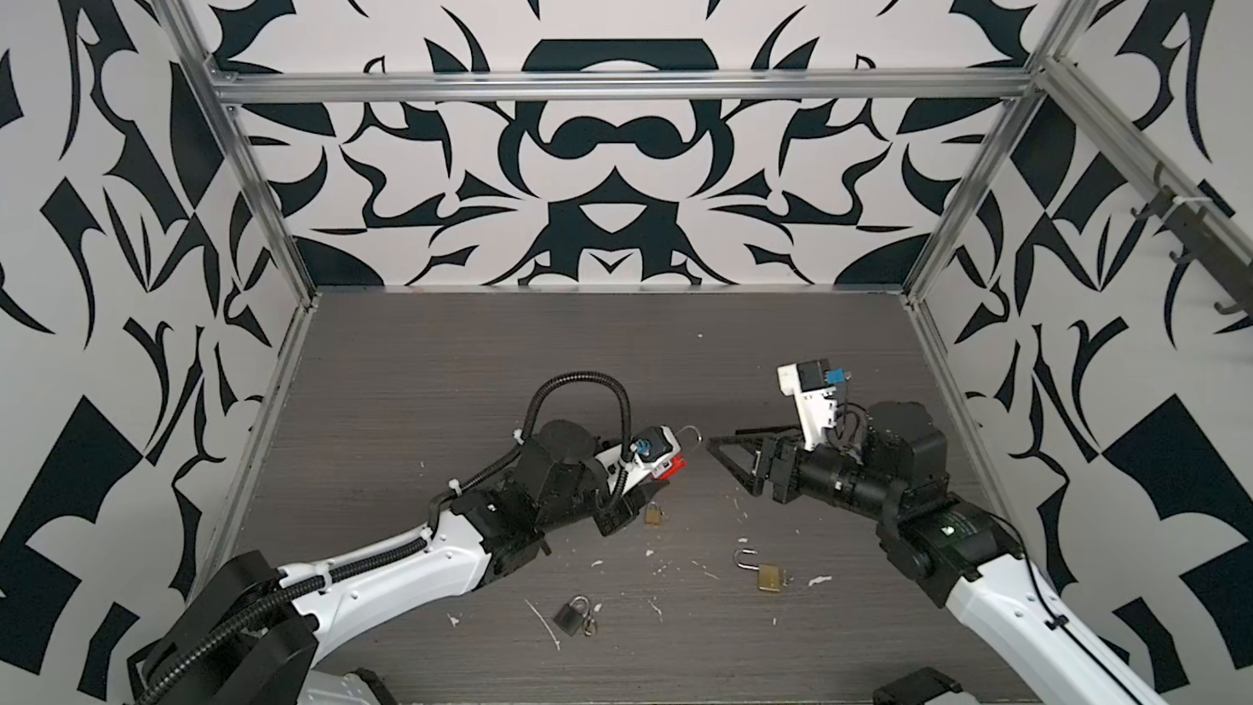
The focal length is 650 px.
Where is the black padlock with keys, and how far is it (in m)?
(576, 617), 0.850 m
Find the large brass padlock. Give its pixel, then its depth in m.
(769, 576), 0.882 m
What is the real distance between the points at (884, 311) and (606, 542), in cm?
74.2
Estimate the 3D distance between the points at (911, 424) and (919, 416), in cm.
1.7
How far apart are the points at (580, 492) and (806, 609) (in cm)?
40.7
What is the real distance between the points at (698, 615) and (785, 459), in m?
0.32
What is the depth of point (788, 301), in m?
1.27
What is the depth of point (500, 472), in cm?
65.6
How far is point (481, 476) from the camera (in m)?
0.66
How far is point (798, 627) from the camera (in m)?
0.86
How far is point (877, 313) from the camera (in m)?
1.26
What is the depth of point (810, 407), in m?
0.67
